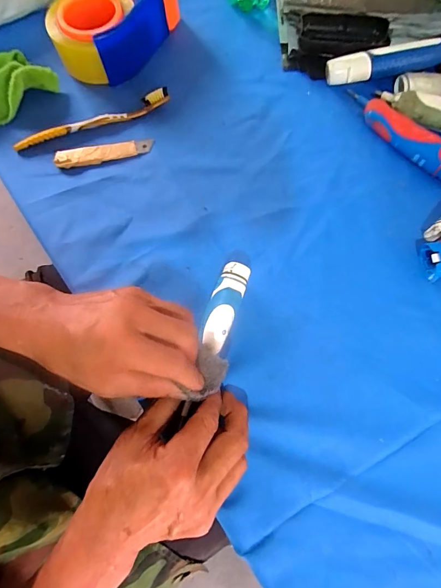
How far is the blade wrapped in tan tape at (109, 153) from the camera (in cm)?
40.2
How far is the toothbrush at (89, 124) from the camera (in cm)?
40.9
